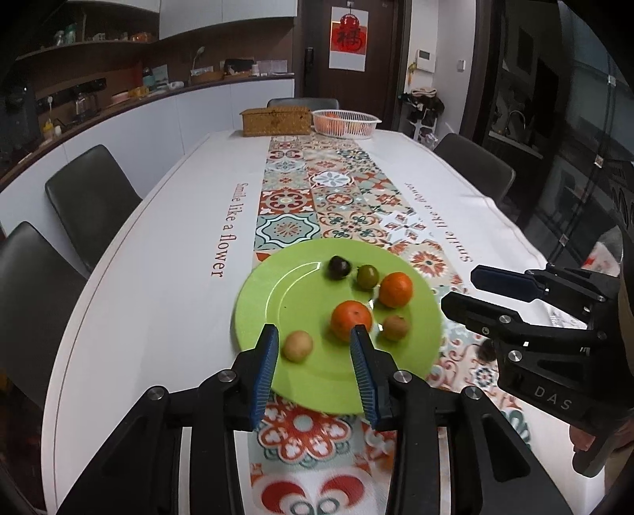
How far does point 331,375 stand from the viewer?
0.686 feet

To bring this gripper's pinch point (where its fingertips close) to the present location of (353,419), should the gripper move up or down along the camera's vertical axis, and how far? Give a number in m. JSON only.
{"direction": "down", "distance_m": 0.098}

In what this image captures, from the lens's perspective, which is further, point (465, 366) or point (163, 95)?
point (163, 95)

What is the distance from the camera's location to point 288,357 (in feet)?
0.69

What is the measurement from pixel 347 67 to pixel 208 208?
2.14 meters

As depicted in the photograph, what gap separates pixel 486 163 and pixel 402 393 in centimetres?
77.4

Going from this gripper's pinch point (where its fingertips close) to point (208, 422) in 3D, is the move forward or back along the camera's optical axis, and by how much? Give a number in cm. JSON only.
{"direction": "back", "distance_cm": 7.5}

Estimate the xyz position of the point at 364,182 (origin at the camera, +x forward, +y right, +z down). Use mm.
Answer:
(512, 111, -195)

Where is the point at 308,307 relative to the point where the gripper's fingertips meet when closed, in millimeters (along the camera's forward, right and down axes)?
(134, -6, 7)

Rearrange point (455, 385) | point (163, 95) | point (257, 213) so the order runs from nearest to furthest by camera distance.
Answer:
1. point (455, 385)
2. point (257, 213)
3. point (163, 95)

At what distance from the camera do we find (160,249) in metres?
0.34

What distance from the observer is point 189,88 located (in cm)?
124.7

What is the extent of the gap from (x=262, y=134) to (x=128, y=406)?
2.934ft

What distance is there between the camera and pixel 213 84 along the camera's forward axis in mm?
1278

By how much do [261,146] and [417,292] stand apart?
2.146ft

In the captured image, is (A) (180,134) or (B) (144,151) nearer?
(B) (144,151)

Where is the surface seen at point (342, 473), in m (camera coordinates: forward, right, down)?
(0.148, 0.024, 0.169)

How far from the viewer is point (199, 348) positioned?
22.6cm

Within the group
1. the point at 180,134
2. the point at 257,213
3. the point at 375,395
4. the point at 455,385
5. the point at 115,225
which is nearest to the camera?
the point at 375,395

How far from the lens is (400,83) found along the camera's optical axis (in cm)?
161.0

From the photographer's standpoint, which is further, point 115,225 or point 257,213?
point 115,225

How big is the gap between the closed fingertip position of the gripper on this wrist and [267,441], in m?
0.12

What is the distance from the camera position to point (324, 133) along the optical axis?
810 mm

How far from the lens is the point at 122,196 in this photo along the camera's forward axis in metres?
0.73

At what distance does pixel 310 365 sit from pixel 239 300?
0.324ft

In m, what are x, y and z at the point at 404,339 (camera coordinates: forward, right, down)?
(0.233, 0.093, 0.072)

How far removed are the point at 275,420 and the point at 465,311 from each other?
173mm
